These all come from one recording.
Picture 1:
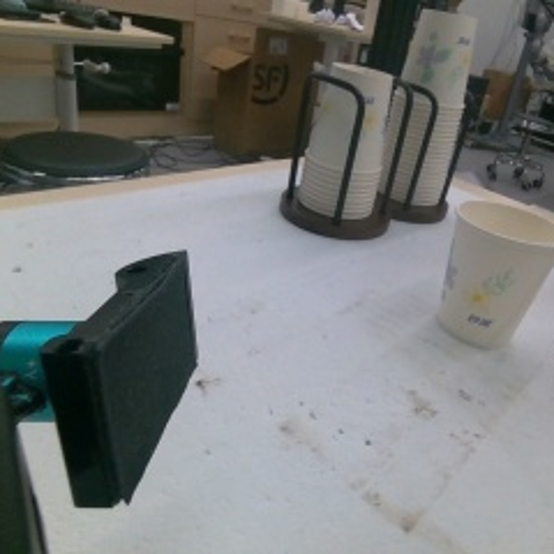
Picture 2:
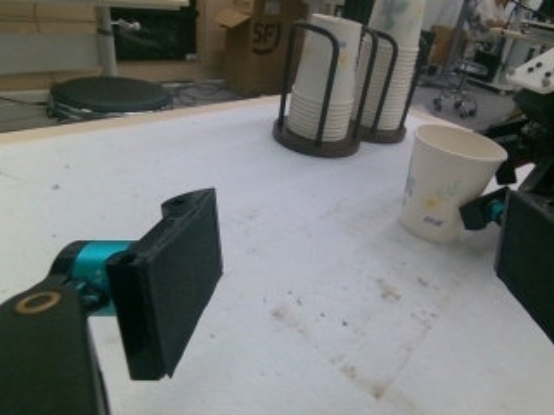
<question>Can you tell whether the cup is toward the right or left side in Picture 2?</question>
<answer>right</answer>
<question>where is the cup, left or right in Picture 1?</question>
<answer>right</answer>
